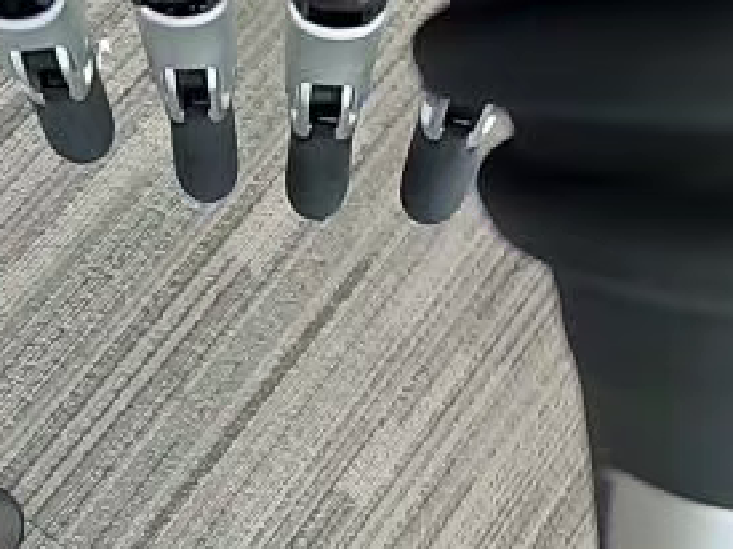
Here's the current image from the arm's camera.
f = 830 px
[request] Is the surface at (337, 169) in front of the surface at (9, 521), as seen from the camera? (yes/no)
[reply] Yes.
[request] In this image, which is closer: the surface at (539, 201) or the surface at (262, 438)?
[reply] The surface at (539, 201).
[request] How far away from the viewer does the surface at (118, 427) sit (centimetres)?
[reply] 59.3 cm.
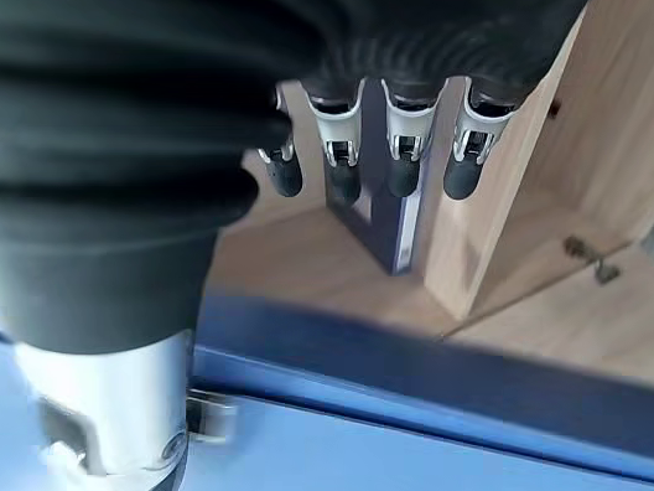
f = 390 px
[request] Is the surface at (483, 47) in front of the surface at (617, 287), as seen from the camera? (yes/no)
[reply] Yes.
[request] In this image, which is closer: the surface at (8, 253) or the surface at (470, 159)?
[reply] The surface at (8, 253).
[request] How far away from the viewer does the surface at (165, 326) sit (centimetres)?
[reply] 10.4 cm.
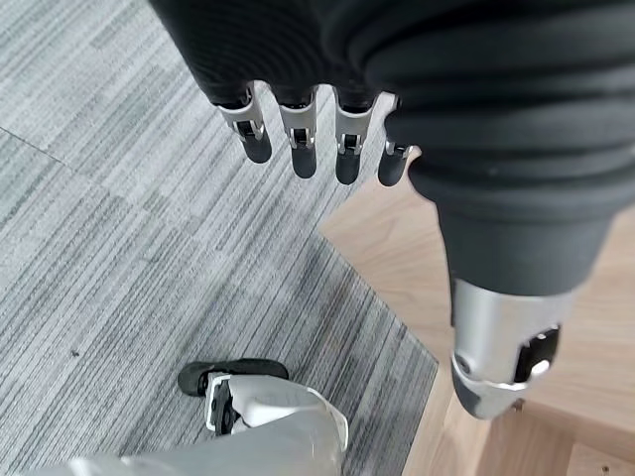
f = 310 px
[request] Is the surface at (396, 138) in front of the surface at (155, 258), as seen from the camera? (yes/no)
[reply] Yes.
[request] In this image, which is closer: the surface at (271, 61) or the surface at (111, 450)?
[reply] The surface at (271, 61).
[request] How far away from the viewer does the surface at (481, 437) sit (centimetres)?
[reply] 61.6 cm.
